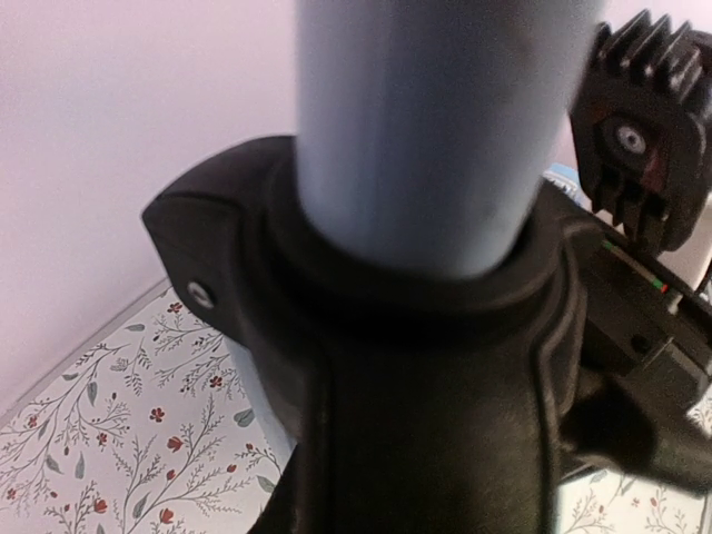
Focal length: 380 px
How far off is pixel 115,428 from whoever took this picture?
Answer:
About 0.318 m.
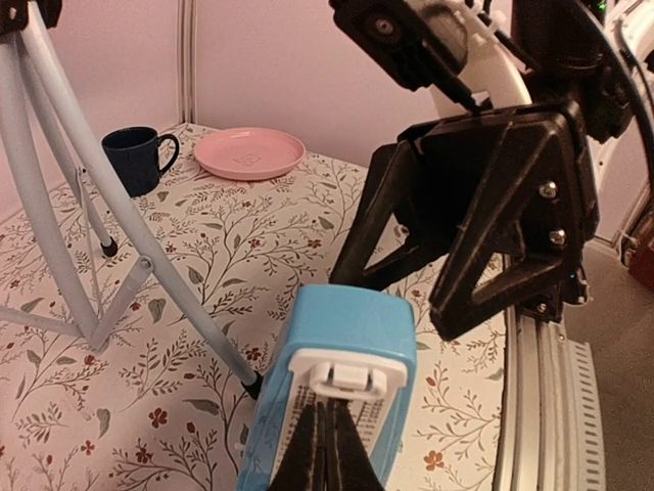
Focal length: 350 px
How far off is pixel 244,332 from whoever took this picture?
Answer:
About 0.322 m.
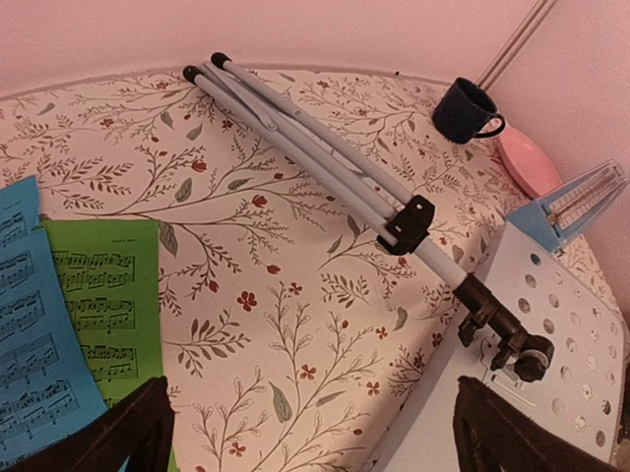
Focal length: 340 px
How far off is pixel 388,269 from whoever took this picture?
Answer:
About 0.345 m.
